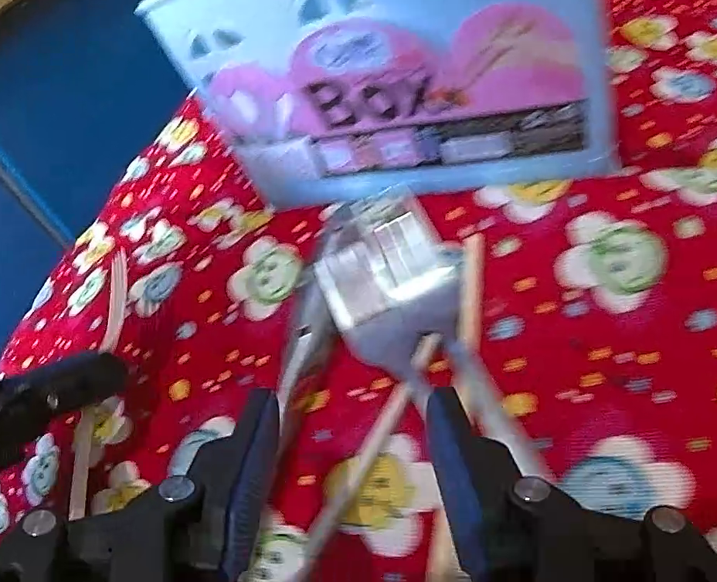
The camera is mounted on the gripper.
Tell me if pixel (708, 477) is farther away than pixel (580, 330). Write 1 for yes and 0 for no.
0

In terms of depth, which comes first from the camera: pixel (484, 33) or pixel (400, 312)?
pixel (484, 33)

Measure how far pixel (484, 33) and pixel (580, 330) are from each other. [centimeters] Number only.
10.9

